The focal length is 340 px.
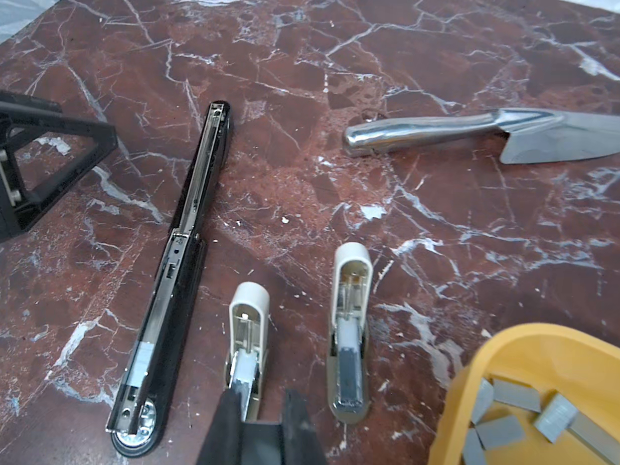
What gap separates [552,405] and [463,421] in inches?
3.85

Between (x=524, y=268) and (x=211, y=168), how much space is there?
0.877ft

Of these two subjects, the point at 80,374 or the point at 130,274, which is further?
the point at 130,274

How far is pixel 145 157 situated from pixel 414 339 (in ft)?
0.961

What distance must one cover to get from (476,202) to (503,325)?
0.325ft

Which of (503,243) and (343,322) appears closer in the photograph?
(343,322)

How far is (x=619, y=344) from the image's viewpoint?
27.8 centimetres

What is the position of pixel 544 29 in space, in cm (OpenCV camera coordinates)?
(26.5, -22.1, 42.4)

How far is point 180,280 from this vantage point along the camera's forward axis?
249mm

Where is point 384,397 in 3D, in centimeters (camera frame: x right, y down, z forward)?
(4.8, 10.6, 25.1)

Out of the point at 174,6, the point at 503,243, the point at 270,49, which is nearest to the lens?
the point at 503,243

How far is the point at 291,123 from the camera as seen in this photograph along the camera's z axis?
13.87 inches

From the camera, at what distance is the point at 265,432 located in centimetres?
8.1

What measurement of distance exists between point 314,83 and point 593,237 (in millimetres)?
281

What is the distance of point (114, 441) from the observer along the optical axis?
21.8cm

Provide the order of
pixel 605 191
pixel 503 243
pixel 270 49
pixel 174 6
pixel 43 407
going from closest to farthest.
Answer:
pixel 43 407 < pixel 503 243 < pixel 605 191 < pixel 270 49 < pixel 174 6

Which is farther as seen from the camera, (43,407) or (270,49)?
(270,49)

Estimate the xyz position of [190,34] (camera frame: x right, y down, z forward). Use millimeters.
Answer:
(-158, -244, 411)

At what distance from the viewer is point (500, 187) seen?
12.96 inches

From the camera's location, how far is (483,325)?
0.277 m

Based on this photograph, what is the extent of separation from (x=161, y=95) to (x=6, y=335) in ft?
0.881

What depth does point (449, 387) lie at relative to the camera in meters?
0.240

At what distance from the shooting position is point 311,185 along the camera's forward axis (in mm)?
321
